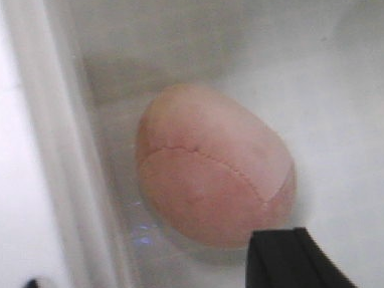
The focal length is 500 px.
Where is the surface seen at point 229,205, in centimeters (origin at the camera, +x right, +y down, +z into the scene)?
(1.7, 2.8, 23.3)

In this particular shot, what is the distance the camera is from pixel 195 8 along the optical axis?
0.306 m

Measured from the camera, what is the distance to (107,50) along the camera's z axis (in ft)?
0.981

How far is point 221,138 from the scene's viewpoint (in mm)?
233

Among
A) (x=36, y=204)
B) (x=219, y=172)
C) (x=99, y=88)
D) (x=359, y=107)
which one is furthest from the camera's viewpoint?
(x=359, y=107)

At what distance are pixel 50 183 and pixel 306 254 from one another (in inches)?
2.03

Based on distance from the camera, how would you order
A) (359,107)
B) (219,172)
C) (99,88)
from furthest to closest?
1. (359,107)
2. (99,88)
3. (219,172)

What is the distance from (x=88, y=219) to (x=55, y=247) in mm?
49

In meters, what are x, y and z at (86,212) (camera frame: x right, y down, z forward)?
(-0.030, 0.020, 0.138)

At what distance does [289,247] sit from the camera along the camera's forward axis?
0.104 m

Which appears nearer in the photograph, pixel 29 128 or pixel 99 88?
pixel 29 128

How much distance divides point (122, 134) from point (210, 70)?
6.7 cm

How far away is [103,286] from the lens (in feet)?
0.391

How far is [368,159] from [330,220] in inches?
1.77

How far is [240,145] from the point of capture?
0.233 metres

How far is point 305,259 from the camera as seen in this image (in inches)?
3.92

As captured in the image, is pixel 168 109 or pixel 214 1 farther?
pixel 214 1

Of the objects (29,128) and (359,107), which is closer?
(29,128)

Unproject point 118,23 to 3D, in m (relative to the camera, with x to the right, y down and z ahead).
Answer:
(-0.045, -0.073, 0.299)

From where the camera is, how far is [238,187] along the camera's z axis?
23.0 centimetres

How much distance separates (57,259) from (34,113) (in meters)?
0.027

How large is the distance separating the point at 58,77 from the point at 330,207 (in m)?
0.227

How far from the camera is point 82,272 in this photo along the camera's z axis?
0.097m
